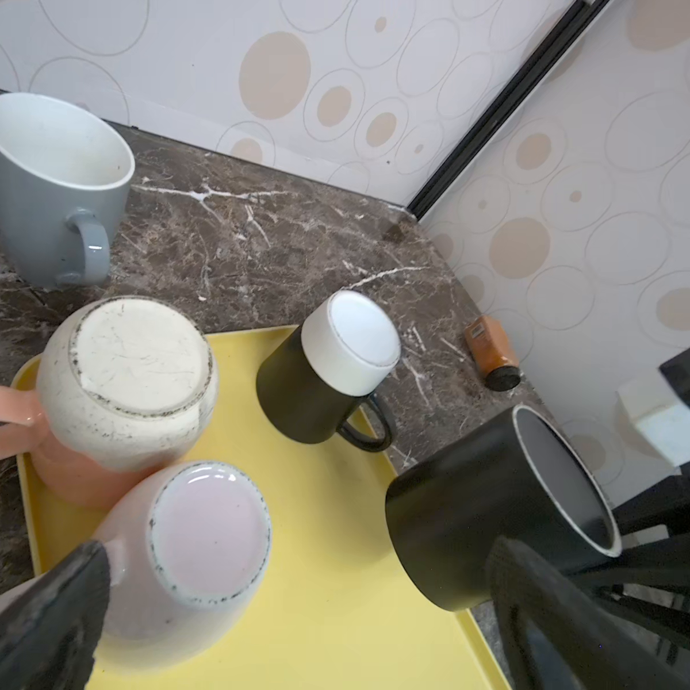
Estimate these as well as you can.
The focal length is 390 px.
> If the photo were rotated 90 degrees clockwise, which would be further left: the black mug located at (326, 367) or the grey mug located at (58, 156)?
The black mug
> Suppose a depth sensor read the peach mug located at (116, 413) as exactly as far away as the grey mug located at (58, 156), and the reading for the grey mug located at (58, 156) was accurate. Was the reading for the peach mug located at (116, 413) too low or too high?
Too high
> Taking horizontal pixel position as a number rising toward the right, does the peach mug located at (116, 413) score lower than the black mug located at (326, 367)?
Yes
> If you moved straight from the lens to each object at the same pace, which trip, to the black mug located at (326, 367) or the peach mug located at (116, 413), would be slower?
The black mug
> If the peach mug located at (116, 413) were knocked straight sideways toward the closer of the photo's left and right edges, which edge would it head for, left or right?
Left
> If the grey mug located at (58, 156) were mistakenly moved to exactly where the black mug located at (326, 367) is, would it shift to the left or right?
Right
